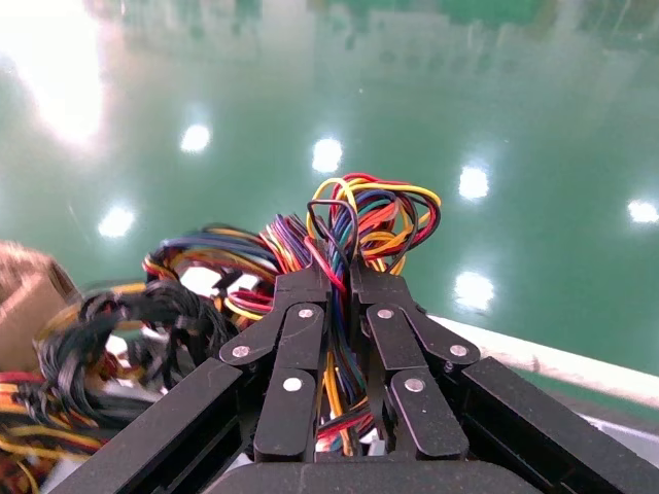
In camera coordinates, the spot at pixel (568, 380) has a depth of 17.1 inches.
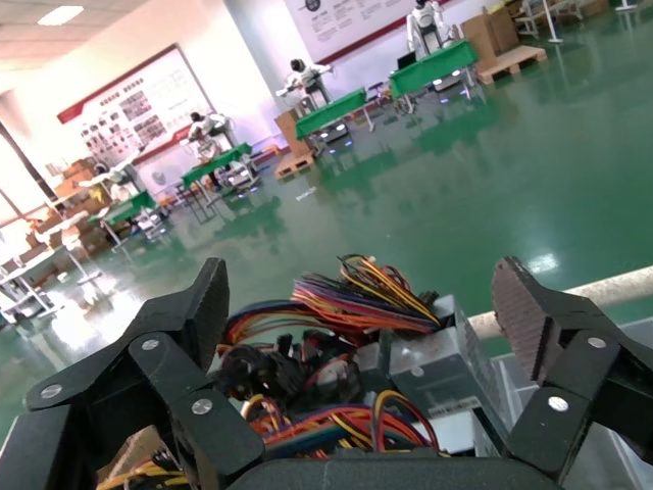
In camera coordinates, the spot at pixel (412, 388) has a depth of 15.1 inches.
